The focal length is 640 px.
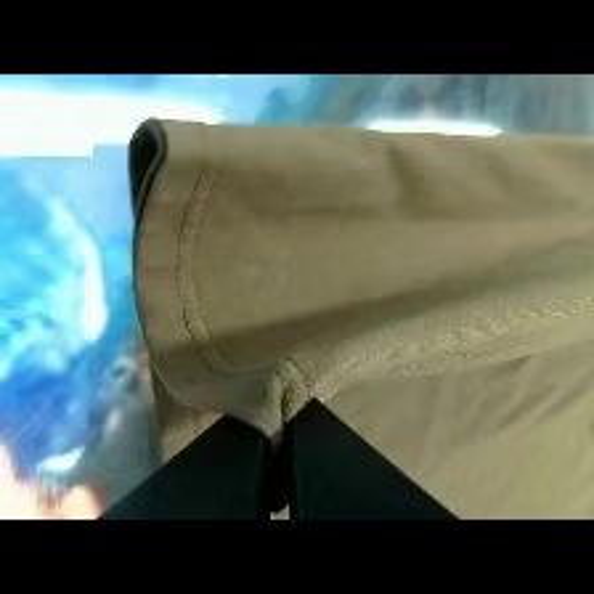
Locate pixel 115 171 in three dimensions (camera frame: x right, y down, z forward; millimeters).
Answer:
(-50, -42, 198)

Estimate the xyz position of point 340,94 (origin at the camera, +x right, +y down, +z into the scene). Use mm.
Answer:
(25, -84, 251)

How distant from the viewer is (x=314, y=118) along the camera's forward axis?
0.244 metres

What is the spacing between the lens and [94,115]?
7.57 inches

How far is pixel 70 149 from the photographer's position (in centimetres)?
18.9

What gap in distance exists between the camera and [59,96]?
7.33 inches

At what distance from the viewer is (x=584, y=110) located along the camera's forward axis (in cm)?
36.7

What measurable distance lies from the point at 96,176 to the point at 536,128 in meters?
0.246

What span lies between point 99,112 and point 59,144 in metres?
0.016

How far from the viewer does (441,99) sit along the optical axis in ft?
0.948

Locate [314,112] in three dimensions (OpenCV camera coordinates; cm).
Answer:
(1.4, -7.5, 24.4)

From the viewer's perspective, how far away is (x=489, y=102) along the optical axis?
311 millimetres

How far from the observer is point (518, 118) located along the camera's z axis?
328mm

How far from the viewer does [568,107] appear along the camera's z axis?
14.02 inches
